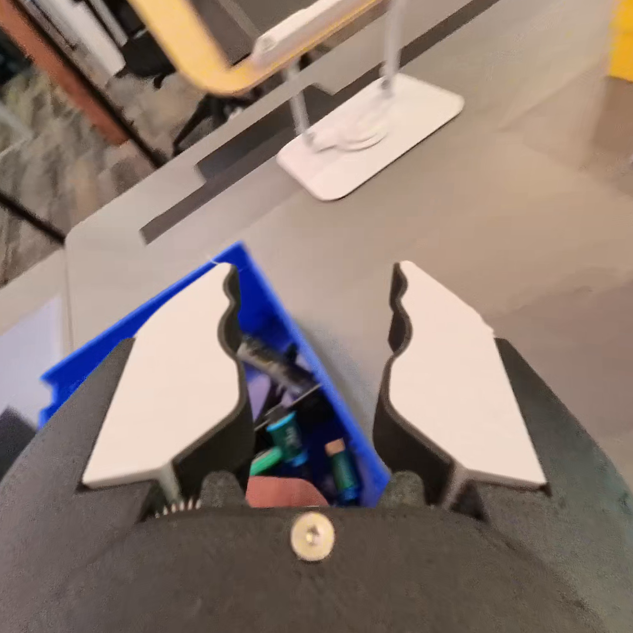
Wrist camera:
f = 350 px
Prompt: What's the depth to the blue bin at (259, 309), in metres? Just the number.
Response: 0.365

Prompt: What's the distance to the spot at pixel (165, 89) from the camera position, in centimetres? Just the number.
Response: 265.5

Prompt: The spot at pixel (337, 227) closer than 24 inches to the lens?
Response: yes

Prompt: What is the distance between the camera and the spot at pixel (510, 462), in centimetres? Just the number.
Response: 6.4

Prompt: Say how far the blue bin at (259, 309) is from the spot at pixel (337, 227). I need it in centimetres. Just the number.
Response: 13.7

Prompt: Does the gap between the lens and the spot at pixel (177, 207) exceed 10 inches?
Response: yes

